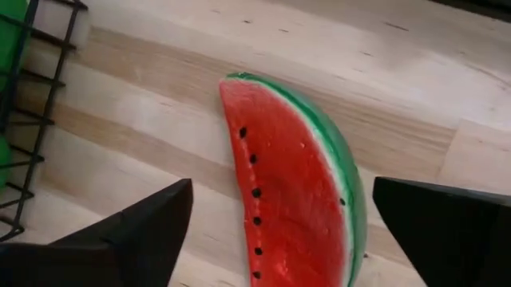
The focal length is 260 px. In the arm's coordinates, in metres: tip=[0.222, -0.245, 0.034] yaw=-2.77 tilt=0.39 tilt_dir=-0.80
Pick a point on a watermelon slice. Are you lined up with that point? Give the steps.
Watermelon slice: at (297, 172)
Going straight down, the gripper lands at: (288, 181)
Gap right in the picture ≈ 0.005 m
Gap up in the picture ≈ 0.005 m
Picture right, in the arm's axes = (cos(yaw), sin(yaw)) = (cos(-2.77), sin(-2.77)) = (-0.932, -0.363)
Picture up, in the arm's axes = (-sin(yaw), cos(yaw)) = (0.363, -0.932)
Move = gap right · picture right + gap up · picture up = 0.005 · (-0.932, -0.363) + 0.005 · (0.363, -0.932) = (-0.003, -0.006) m
Target = tip + move = (0.222, -0.245) + (-0.003, -0.006) = (0.219, -0.251) m
Length of the move = √((-0.003)² + (-0.006)²) = 0.007 m
Lined up (within 0.02 m)? 0.007 < 0.02, so yes
